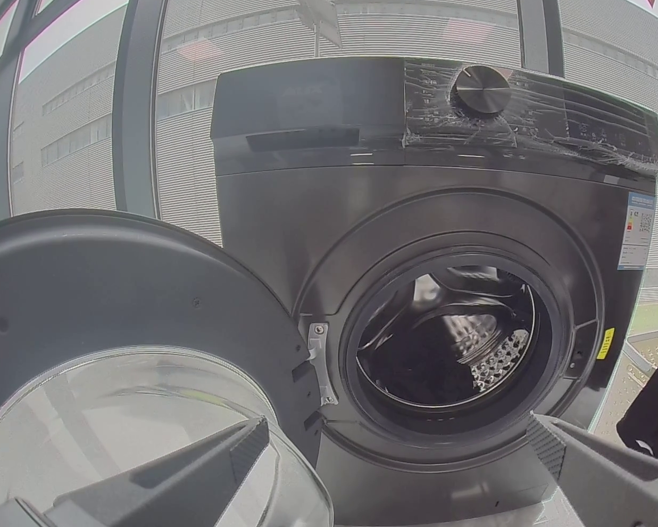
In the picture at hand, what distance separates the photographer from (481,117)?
237mm

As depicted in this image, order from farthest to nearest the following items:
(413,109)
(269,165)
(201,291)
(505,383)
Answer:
(505,383), (269,165), (413,109), (201,291)

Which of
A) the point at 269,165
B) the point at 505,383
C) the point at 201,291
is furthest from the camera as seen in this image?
the point at 505,383

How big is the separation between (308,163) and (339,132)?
0.046 m

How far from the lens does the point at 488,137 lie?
0.790ft

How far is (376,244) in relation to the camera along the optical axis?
0.998ft

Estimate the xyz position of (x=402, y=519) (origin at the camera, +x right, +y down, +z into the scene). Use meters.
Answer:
(0.128, 0.544, 0.432)

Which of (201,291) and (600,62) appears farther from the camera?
(600,62)

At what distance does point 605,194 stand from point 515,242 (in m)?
0.141

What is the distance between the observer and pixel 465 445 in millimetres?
354

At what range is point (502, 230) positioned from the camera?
27.5 cm

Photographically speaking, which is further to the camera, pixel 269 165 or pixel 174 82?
pixel 174 82

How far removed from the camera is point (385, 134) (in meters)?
0.261

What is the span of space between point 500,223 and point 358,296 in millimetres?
187

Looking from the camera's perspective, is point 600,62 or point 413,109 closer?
point 413,109

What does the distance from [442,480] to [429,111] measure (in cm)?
57.4

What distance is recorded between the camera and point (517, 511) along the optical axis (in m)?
0.393

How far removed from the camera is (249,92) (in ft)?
0.918

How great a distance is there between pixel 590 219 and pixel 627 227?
74 mm

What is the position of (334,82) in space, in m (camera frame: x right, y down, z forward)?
(-0.002, -0.188, 0.262)

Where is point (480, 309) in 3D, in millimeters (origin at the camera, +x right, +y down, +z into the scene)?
(360, 109, 593)

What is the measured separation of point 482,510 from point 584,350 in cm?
43.2

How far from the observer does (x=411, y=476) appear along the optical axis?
0.388 meters
